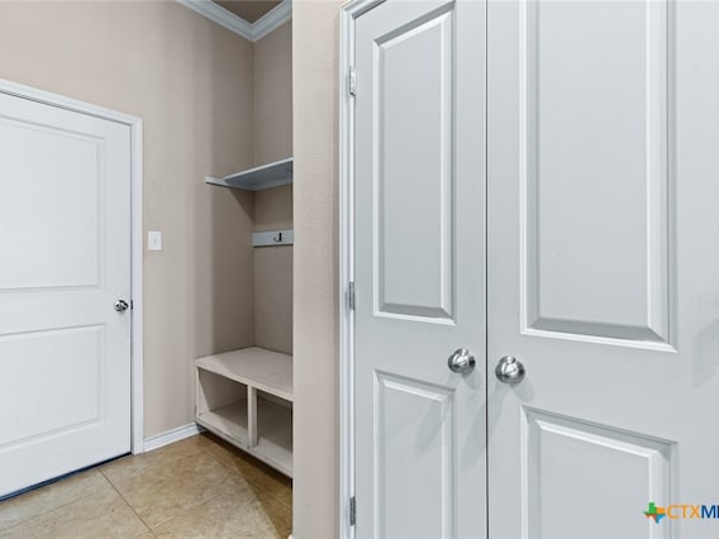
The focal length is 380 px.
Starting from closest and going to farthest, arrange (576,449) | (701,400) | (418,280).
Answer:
(701,400) → (576,449) → (418,280)

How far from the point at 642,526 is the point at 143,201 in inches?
101

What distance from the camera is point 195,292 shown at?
2.57 metres

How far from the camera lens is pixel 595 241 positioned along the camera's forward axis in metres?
0.83

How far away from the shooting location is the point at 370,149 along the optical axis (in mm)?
1189

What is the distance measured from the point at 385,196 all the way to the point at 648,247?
2.13 feet

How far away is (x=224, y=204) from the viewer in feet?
8.98

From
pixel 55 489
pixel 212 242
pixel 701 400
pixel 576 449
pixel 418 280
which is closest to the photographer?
pixel 701 400

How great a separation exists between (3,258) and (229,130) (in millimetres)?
1566

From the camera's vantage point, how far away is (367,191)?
3.93ft

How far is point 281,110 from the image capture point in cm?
273

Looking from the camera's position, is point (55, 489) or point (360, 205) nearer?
point (360, 205)

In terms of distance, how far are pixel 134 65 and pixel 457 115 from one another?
218cm

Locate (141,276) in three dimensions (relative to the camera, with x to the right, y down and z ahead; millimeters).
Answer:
(-1319, 42, 2269)

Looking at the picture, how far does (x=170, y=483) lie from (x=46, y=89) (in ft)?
7.00

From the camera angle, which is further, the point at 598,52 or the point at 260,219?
the point at 260,219

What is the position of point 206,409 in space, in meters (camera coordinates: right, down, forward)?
(-1.05, 0.96, 2.59)

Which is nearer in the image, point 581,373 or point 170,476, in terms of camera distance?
point 581,373

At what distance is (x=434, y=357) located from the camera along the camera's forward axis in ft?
3.49

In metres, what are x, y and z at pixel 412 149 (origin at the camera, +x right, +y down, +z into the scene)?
(0.15, -0.34, 1.10)

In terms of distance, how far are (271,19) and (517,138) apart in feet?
8.32

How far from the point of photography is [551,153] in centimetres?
88

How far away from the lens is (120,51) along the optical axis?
2.19m
